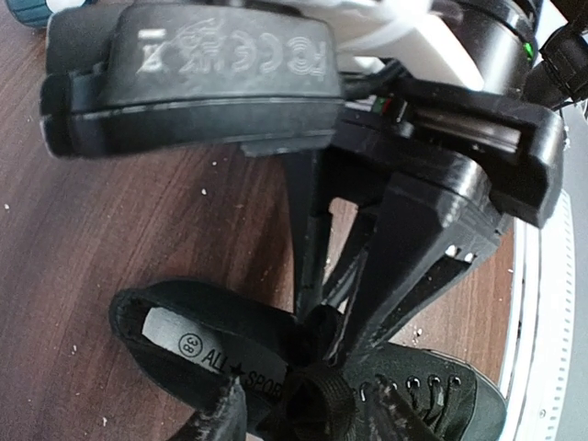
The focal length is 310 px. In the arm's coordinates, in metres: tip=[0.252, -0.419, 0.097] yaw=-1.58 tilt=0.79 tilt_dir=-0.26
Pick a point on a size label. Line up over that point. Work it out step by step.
Size label: pixel (221, 353)
Going straight down, the gripper lands at: (281, 372)
Offset right in the image: about -0.029 m
Offset up in the image: about 0.008 m
Image right, in the arm's axes = (cos(yaw), sin(yaw)) = (cos(-1.58), sin(-1.58)) = (-0.009, -1.000)
Image up, in the arm's axes = (-sin(yaw), cos(yaw)) = (1.000, -0.009)
Move = offset right * image right + offset up * image up = -0.029 * (-0.009, -1.000) + 0.008 * (1.000, -0.009) = (0.008, 0.029) m
Goal = tip + move = (0.252, -0.419) + (0.008, 0.029) = (0.260, -0.390) m
Length of the move = sqrt(0.008^2 + 0.029^2) = 0.030 m
Lined up before the move (within 0.02 m)? 0.030 >= 0.02, so no
